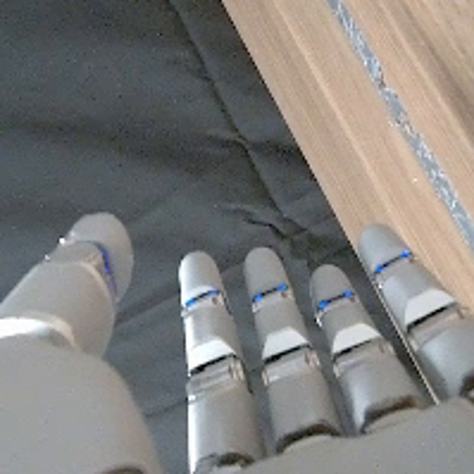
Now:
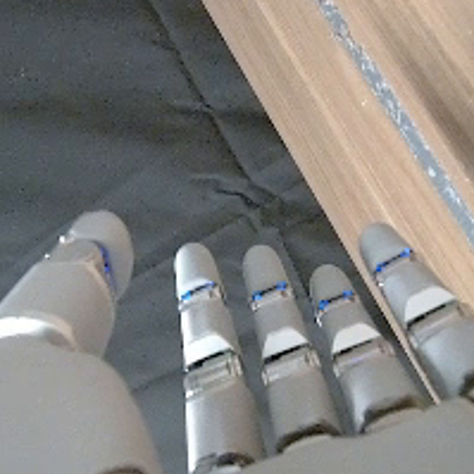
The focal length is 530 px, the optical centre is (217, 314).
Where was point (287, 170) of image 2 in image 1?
[317, 204]
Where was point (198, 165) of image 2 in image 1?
[230, 194]
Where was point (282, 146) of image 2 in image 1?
[312, 180]
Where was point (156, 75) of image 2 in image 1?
[190, 103]
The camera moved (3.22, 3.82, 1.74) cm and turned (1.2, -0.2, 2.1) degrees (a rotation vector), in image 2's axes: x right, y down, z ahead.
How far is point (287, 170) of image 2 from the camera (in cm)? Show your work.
Match in image 1: (317, 204)
Lens distortion: small, but non-square pixels can throw off triangulation
Estimated depth ~ 56.2 cm
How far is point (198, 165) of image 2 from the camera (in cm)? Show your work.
Match in image 1: (230, 194)
Lens distortion: small, but non-square pixels can throw off triangulation
Estimated depth ~ 57.9 cm
